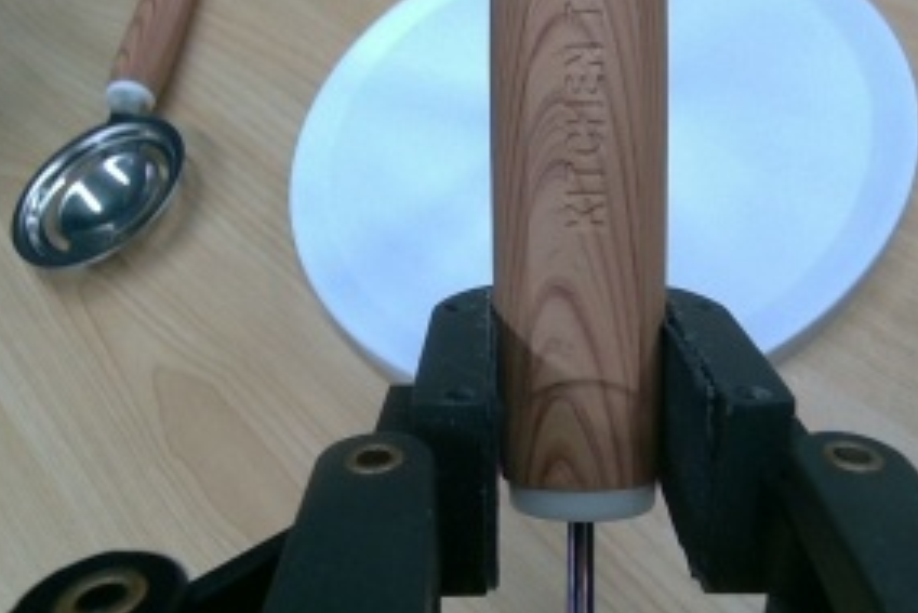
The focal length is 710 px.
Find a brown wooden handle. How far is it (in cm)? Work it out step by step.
Location: (579, 50)
Opposite edges: (494, 215), (663, 215)
Span in the image = 663 - 494 = 169 px
True span ≈ 2.3 cm
Depth = focal length * true span / span in the image = 710 * 2.3 / 169 = 9.7 cm
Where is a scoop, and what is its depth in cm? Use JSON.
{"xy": [98, 192], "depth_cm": 26.8}
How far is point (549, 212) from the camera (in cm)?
9.3
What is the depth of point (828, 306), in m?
0.188
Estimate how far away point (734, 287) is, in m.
0.198
